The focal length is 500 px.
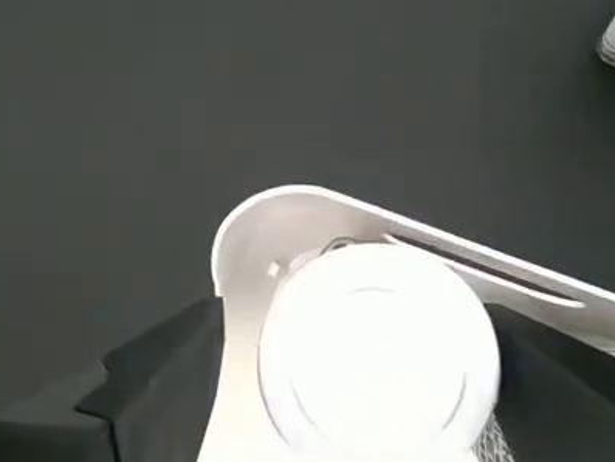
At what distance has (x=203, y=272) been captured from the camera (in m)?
0.216

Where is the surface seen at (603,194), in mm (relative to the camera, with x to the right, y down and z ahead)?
(120, -15, 202)

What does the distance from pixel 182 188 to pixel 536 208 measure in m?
0.150

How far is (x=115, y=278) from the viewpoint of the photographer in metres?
0.220

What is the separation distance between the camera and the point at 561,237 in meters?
0.202

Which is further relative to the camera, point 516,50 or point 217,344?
point 516,50

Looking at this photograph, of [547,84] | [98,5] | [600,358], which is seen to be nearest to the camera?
[600,358]

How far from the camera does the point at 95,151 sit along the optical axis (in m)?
0.226

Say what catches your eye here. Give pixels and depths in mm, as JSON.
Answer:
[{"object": "white lid", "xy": [378, 349], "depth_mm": 86}]

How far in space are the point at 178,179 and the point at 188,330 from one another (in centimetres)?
14.6

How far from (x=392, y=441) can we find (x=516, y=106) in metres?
0.170

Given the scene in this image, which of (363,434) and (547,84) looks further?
(547,84)

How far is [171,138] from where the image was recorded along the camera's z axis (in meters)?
0.223

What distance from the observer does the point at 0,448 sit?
38 mm

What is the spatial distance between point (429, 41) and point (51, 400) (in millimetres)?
203

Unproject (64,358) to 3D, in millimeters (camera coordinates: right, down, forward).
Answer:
(-107, 56, 219)

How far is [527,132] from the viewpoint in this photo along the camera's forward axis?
0.682 ft

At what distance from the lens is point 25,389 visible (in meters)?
0.219
